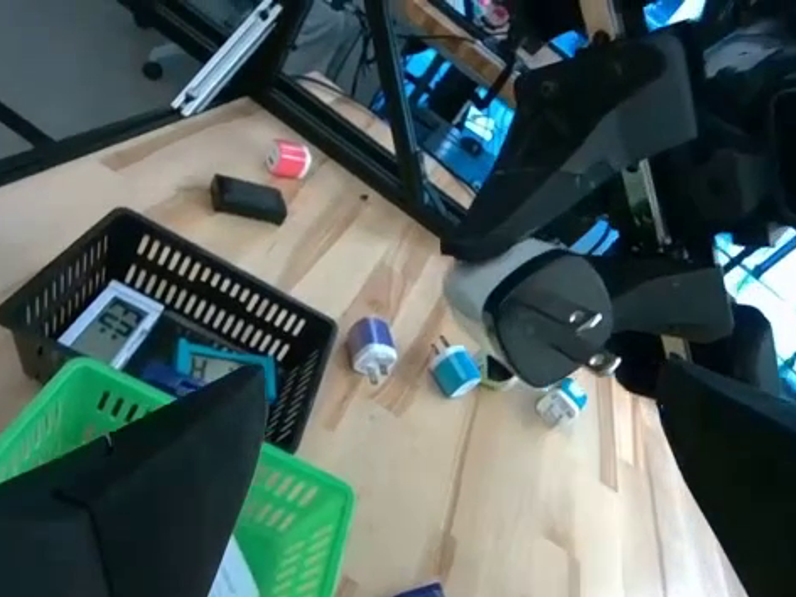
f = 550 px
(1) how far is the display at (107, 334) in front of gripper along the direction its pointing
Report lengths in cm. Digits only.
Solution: 19.2
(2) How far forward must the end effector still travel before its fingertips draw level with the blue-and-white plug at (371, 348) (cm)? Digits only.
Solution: 28.0
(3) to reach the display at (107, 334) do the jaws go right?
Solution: No.
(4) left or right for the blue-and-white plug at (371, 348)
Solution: left
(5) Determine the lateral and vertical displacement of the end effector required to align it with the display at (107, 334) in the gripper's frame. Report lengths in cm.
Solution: 19.3 to the left, 7.3 down
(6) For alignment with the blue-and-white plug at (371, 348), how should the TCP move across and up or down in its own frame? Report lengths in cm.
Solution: 5.0 to the left, 12.3 down
